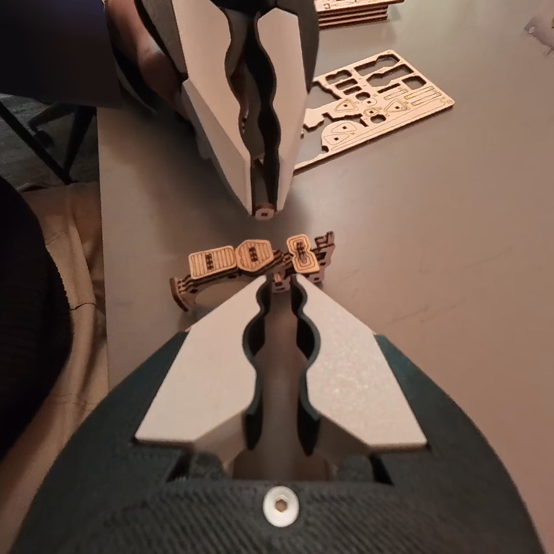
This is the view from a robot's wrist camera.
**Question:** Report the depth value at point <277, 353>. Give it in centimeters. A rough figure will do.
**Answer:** About 16 cm.

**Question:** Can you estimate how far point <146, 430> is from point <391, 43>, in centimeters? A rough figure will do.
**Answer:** About 38 cm.

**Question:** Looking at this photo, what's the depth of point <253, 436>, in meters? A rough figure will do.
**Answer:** About 0.07 m.

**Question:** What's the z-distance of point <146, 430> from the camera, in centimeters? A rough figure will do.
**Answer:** About 6 cm.

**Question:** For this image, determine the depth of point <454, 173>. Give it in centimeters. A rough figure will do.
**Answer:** About 22 cm.

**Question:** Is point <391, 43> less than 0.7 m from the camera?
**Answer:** Yep.

